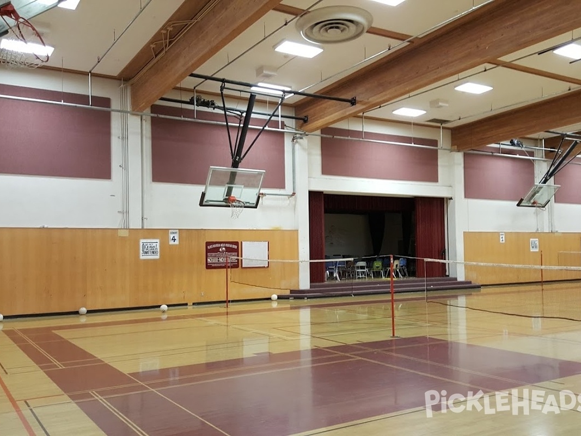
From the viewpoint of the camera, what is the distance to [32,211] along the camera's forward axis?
46.9 ft

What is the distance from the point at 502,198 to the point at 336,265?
8.30 m

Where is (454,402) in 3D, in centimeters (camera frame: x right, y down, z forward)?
(175, 196, 555)

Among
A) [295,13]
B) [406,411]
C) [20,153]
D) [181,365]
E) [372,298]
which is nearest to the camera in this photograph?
[406,411]

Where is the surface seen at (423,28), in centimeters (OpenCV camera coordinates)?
(328, -466, 1282)

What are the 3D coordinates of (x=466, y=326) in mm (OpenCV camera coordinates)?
(3777, 2314, 11162)

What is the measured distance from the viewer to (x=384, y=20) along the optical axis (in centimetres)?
1225

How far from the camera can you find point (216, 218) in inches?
678

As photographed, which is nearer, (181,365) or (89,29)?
(181,365)

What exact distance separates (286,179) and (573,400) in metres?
14.0

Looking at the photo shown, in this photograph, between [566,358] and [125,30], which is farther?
[125,30]

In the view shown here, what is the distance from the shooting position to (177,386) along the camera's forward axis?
6.50 meters

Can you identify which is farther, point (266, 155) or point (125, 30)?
point (266, 155)

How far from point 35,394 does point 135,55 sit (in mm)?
10313

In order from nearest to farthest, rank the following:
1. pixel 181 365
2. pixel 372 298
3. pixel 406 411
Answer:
1. pixel 406 411
2. pixel 181 365
3. pixel 372 298

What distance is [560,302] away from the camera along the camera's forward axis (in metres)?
15.3

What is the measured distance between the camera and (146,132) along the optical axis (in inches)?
631

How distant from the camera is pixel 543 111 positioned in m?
19.5

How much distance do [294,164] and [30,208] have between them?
8726 millimetres

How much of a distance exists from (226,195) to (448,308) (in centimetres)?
723

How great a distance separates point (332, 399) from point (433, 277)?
17.4 m

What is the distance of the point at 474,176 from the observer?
76.2 feet

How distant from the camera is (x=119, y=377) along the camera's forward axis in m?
7.05
